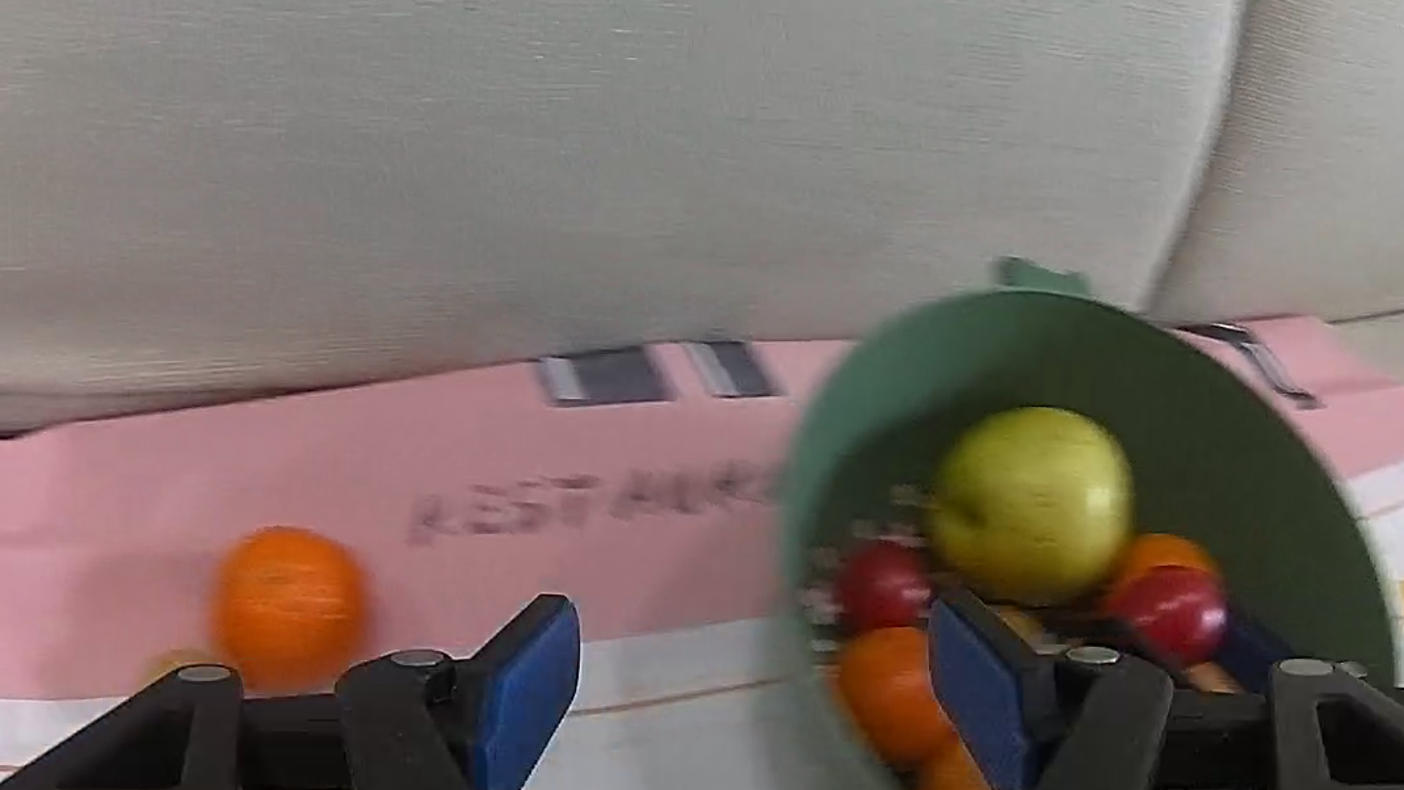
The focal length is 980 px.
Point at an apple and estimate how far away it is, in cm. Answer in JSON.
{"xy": [1035, 491], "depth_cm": 28.0}
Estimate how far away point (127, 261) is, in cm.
27.7
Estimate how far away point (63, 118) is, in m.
0.244
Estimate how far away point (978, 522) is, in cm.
28.7
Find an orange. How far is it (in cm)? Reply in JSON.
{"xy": [291, 597], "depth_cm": 23.1}
